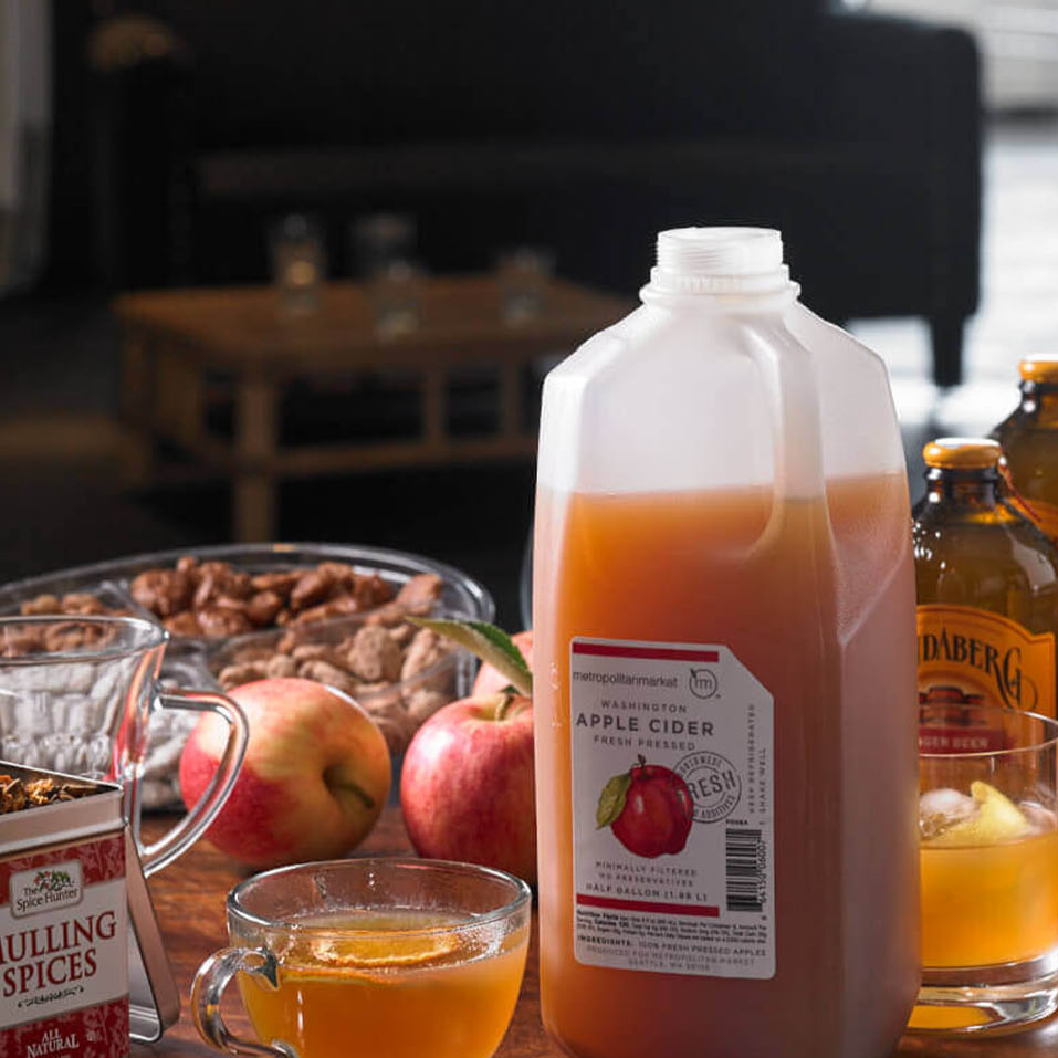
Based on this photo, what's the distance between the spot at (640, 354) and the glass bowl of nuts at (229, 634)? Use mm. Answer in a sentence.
I get 544 millimetres.
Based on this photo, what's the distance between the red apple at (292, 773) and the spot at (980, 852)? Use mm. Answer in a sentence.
I get 270 millimetres.
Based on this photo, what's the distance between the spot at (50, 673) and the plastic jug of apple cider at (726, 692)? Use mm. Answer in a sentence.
I get 247 millimetres.
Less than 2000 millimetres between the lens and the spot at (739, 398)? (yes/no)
Yes.
